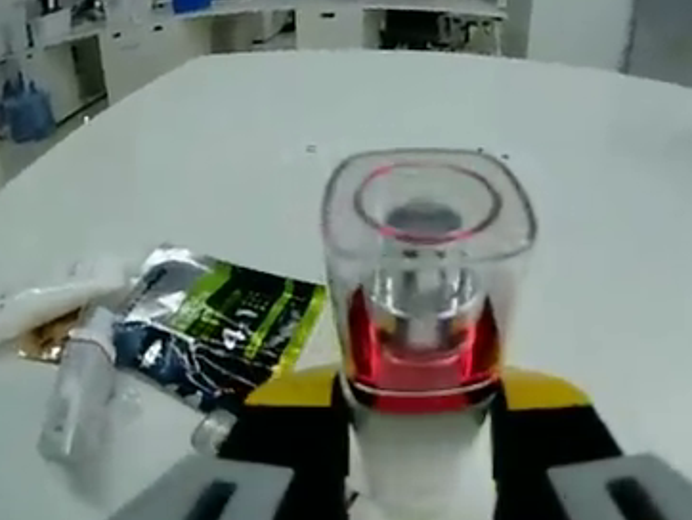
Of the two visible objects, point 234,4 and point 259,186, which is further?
point 234,4

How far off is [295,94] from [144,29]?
229.9cm

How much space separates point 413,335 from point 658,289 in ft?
0.928

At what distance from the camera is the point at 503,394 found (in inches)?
3.54

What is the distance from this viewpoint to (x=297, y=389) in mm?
100

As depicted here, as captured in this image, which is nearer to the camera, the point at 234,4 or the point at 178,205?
the point at 178,205

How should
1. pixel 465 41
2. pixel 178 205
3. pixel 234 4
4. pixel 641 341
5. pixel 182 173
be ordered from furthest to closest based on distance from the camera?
pixel 465 41 > pixel 234 4 > pixel 182 173 > pixel 178 205 > pixel 641 341

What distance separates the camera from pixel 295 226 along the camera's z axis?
0.344 m

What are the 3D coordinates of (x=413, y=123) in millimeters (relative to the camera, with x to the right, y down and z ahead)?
(88, -181, 504)

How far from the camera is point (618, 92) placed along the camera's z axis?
643 mm

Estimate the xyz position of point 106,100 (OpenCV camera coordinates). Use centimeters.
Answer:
(-233.0, -132.9, 306.3)

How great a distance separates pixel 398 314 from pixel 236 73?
0.826 metres

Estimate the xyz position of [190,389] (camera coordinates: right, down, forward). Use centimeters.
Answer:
(-9.6, 8.0, 22.3)

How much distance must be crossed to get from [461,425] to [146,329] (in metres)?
0.236

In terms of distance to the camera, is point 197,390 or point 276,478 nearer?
point 276,478

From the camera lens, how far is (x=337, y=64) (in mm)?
783

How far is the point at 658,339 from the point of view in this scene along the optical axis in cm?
21.2

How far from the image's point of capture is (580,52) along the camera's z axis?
80.17 inches

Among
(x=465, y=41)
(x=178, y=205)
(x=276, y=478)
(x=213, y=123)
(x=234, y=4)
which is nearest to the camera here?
(x=276, y=478)

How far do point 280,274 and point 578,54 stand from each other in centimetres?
268.9

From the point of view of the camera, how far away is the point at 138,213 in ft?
1.223

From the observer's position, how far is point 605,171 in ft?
1.276

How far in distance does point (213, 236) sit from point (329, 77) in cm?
48.6
